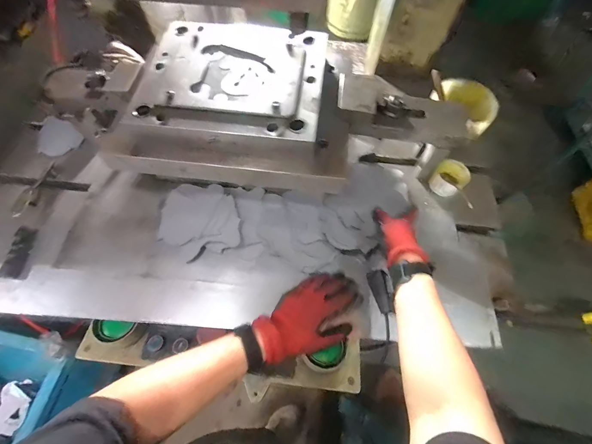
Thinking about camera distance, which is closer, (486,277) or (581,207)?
(486,277)

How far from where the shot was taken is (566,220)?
1760 mm

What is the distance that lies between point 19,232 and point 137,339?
32.0 cm

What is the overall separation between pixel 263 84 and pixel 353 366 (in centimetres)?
55.4

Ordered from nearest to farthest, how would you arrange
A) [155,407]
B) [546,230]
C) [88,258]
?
[155,407]
[88,258]
[546,230]

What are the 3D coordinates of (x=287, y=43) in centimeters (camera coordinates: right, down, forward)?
(-1.6, -34.8, 55.0)

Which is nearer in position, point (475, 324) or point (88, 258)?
point (475, 324)

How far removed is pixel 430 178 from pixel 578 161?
1.730 metres

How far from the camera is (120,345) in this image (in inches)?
22.45

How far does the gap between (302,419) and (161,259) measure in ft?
3.219

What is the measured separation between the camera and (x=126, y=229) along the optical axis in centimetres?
61.9

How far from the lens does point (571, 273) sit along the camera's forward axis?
1.794 meters

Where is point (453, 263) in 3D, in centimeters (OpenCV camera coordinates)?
(31.4, 8.3, 56.1)

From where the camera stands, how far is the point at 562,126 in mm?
1722

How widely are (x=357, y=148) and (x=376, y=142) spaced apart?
0.045 meters

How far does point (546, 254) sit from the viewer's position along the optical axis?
189.7 centimetres

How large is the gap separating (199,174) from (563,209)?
223.2 cm

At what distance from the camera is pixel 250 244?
1.853 feet

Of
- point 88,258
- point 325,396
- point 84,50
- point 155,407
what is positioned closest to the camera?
point 155,407

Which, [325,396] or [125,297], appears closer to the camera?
[125,297]

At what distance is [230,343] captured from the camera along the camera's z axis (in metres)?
0.376

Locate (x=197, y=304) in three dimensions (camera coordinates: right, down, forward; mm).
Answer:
(-188, 158, 539)

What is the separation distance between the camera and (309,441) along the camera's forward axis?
3.658 feet
